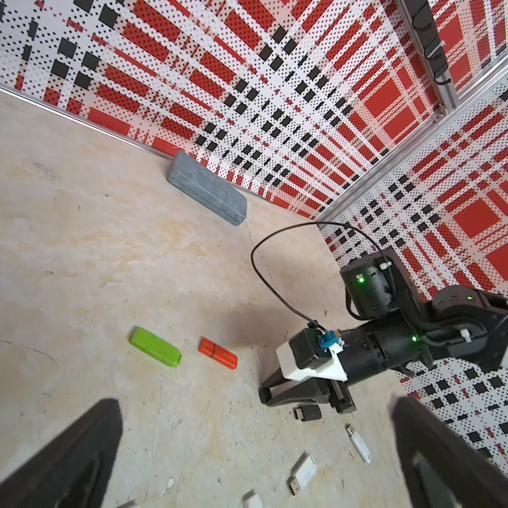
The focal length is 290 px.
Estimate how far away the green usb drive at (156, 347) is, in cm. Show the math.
True size ≈ 5.9 cm
Edges: (133, 334), (180, 361)
Apparent size = √((180 − 133)² + (361 − 334)²) = 54 px
Depth = focal length × true size / apparent size = 290 × 5.9 / 54 = 31.7 cm
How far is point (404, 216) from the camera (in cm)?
81.4
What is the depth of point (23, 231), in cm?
29.3
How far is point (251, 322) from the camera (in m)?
0.449
